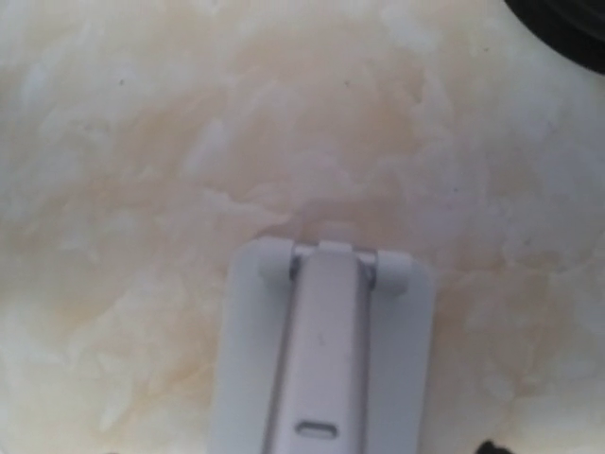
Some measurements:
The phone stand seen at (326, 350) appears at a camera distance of 10 centimeters.
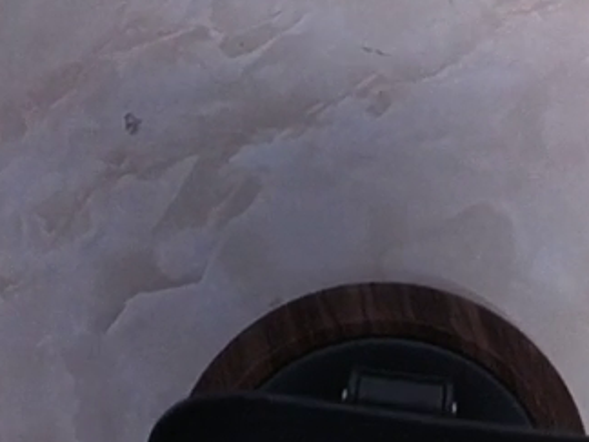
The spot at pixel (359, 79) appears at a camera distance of 15 centimeters.
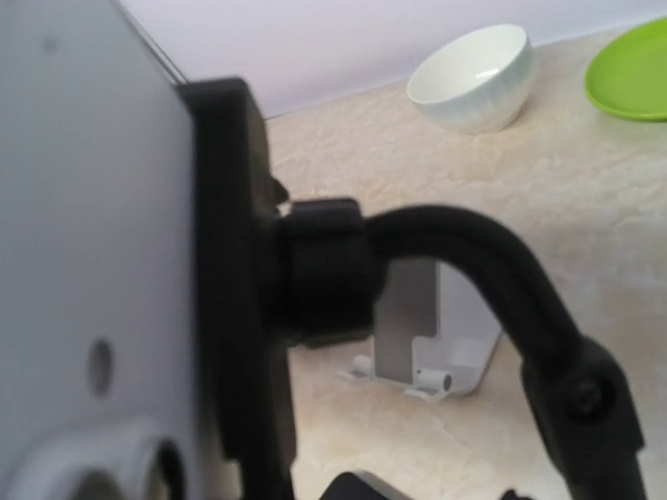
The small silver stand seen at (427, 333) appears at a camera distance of 27 centimeters.
